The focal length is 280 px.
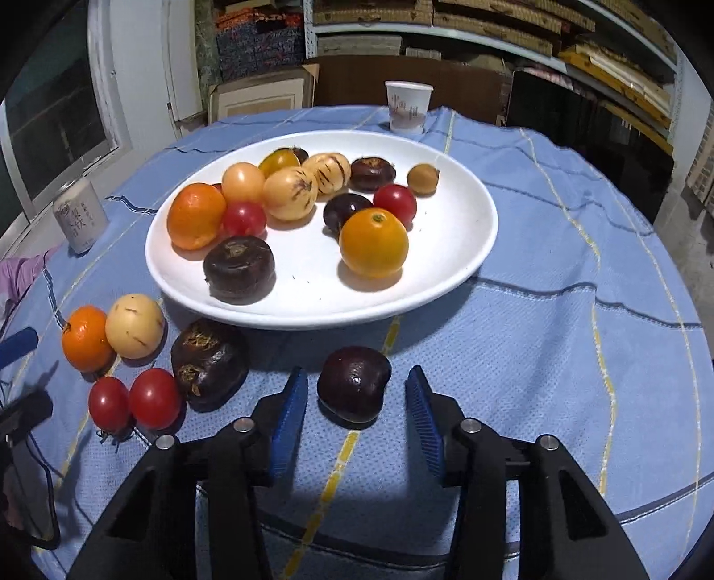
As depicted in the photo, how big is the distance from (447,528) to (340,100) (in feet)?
4.561

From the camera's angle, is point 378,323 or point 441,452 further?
point 378,323

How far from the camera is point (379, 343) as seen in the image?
0.140 meters

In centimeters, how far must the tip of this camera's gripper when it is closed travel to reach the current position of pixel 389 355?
1.9

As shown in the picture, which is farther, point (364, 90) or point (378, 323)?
point (364, 90)

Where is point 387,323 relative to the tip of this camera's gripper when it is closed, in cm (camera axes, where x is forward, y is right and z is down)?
(1.8, 1.4, -2.6)

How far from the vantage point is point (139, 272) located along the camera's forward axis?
0.583 feet

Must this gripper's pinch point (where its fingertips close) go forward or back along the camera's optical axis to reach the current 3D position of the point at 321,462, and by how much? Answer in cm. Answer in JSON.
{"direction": "back", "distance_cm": 2.6}

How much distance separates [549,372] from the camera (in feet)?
0.390

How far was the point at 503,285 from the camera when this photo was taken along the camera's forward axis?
0.542ft

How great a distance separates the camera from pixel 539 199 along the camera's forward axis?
0.254 m

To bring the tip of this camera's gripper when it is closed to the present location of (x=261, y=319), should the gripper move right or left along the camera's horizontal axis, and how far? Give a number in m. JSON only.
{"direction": "left", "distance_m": 0.038}

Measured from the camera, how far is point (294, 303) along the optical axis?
0.476 feet

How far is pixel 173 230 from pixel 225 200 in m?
0.043

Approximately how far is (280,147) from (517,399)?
0.300 metres

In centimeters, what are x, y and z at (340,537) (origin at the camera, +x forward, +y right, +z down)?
(8.1, -0.8, 9.5)

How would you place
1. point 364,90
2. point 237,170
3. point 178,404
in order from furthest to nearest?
point 364,90
point 237,170
point 178,404

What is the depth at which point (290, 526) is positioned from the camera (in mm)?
84

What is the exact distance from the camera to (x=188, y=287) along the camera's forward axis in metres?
0.135

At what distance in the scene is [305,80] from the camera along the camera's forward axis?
92.8 centimetres

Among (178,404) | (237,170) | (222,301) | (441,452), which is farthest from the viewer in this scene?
(237,170)

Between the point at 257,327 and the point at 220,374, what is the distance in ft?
0.105

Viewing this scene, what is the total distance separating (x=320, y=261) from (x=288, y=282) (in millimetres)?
24

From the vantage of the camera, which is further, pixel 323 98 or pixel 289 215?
pixel 323 98

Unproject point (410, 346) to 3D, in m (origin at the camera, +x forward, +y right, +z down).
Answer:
(0.139, 0.027, 0.022)

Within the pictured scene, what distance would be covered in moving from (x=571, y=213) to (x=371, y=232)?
0.876ft

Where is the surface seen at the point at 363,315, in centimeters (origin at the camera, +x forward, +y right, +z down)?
(10.5, 0.2, 0.4)
